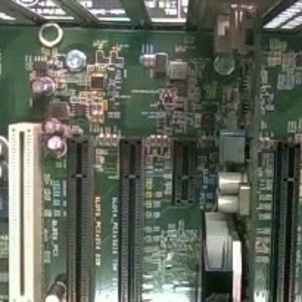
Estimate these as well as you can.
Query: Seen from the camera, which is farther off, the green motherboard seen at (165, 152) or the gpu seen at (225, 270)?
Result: the green motherboard
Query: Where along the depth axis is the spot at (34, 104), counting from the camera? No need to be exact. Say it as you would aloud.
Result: twenty-three centimetres
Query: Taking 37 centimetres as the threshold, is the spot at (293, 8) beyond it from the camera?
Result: no
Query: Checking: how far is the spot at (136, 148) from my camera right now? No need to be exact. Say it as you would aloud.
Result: twenty-three centimetres
